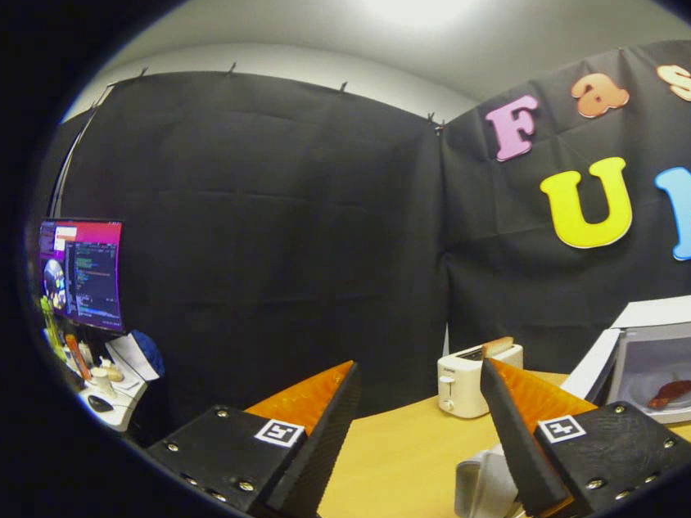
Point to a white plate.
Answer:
(688, 394)

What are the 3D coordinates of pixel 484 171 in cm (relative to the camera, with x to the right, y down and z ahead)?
(54.1, -41.8, 92.9)

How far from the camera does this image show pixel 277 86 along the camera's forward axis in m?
0.88

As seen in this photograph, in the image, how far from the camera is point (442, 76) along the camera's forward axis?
1.79m

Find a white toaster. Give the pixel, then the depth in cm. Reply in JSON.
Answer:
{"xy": [467, 379], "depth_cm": 44.2}

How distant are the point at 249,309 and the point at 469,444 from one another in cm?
69.9

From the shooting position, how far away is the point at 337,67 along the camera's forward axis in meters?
1.54

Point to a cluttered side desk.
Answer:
(108, 390)

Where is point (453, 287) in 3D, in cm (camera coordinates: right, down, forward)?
(42.6, 13.4, 99.8)

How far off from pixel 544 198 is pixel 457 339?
27.56 inches

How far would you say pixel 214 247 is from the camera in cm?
76.0

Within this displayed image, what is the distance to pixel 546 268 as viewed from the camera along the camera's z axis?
0.66 meters

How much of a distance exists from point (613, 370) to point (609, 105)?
96.0 centimetres

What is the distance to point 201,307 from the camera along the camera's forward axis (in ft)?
2.38

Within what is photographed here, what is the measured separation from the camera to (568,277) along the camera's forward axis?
58.7 cm

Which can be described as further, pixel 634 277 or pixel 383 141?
pixel 383 141

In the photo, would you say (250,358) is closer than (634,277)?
No

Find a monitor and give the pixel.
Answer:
(82, 273)

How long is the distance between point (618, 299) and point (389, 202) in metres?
0.87

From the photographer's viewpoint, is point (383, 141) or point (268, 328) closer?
point (268, 328)

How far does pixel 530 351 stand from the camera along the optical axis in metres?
0.67
